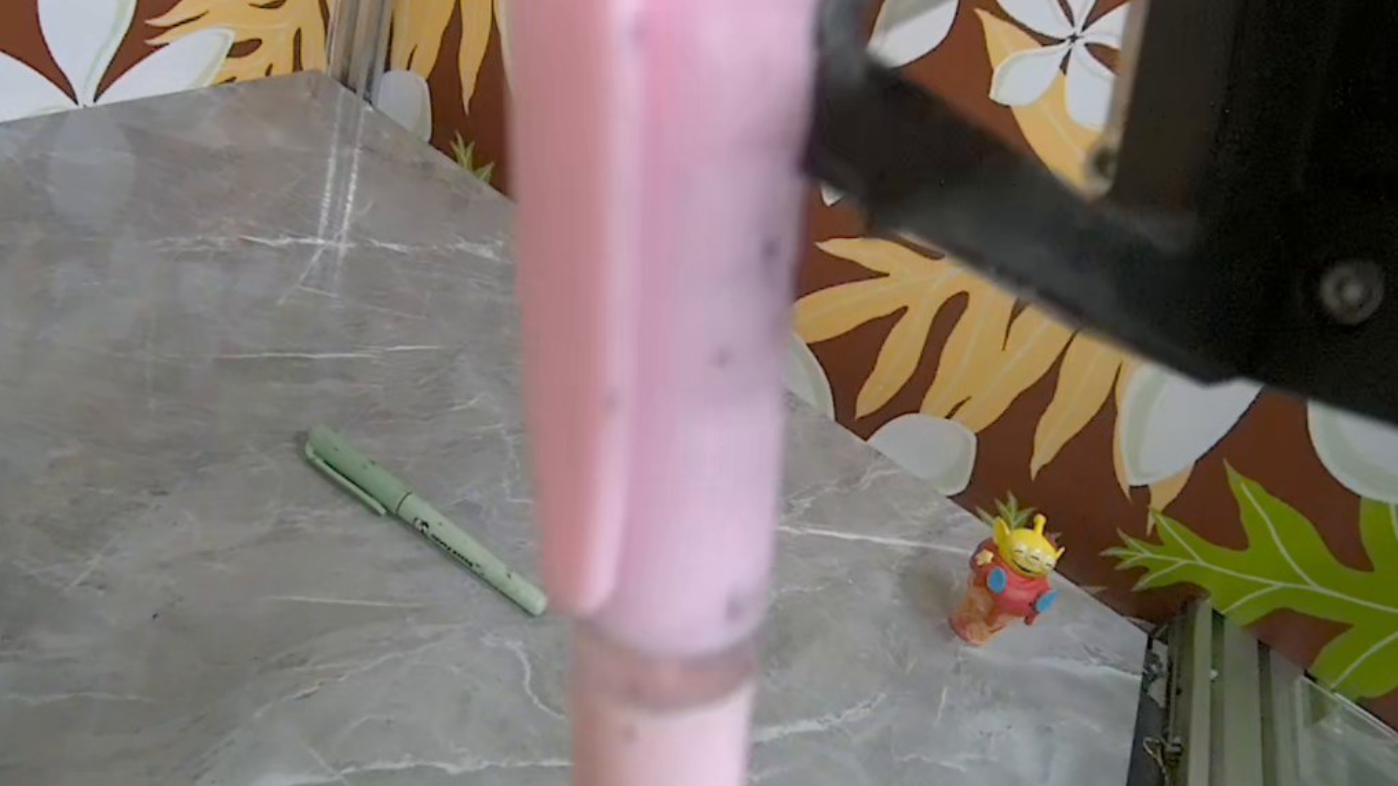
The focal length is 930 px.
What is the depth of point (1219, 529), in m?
0.577
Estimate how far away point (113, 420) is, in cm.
41.9
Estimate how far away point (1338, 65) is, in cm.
9.7
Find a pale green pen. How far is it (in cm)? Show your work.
Position in the image: (424, 519)
Endpoints: (305, 434), (543, 614)
Size in pixels = sqrt((543 - 305)^2 + (614 - 434)^2) = 298 px
Physical size: about 13.9 cm
Distance = focal length * physical size / size in pixels = 930 * 13.9 / 298 = 43.4 cm
